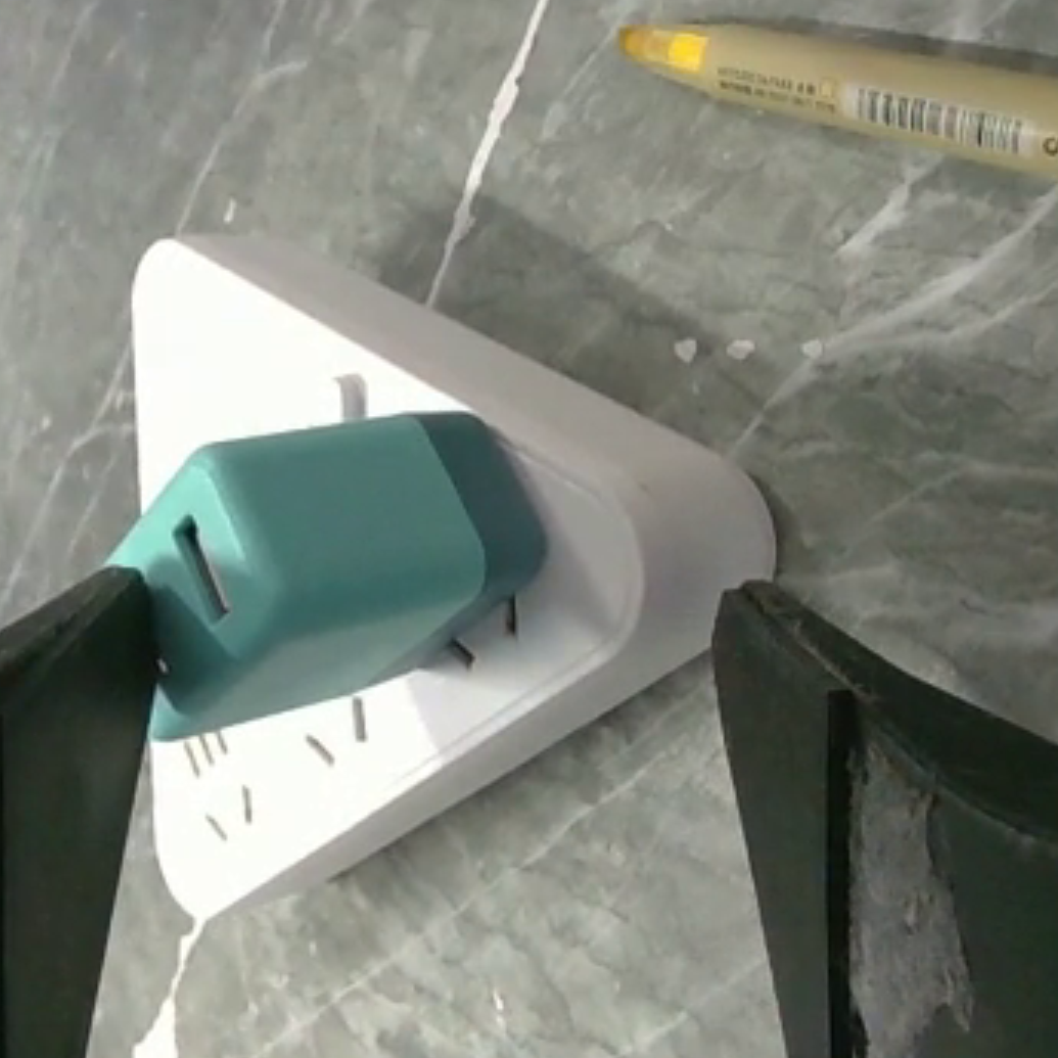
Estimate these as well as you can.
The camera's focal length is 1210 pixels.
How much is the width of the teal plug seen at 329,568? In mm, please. 50mm
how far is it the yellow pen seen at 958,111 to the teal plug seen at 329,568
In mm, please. 93mm
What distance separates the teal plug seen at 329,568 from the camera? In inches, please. 5.4in
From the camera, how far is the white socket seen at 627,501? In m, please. 0.152m
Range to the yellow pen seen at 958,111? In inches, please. 5.7in
